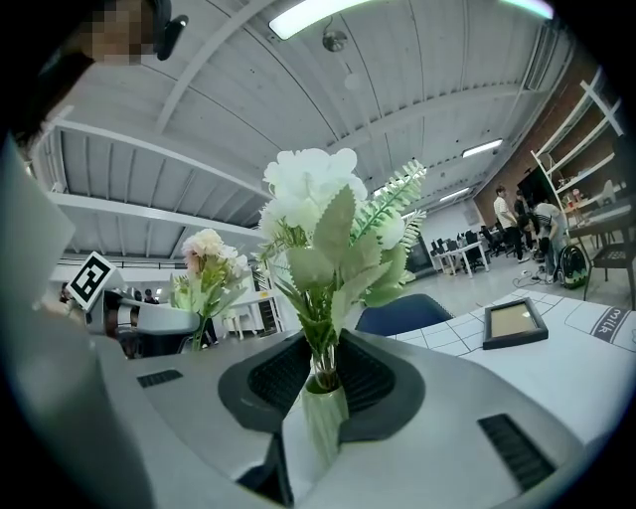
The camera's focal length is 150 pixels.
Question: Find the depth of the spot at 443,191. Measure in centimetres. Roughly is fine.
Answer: 385

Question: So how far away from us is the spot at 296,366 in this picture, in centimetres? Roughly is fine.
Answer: 8

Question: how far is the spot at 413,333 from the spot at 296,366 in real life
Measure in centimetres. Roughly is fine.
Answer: 40

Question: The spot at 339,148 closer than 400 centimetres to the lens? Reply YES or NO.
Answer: YES

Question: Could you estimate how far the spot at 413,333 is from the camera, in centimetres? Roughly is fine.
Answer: 34

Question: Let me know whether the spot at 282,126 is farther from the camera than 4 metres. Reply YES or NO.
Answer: NO

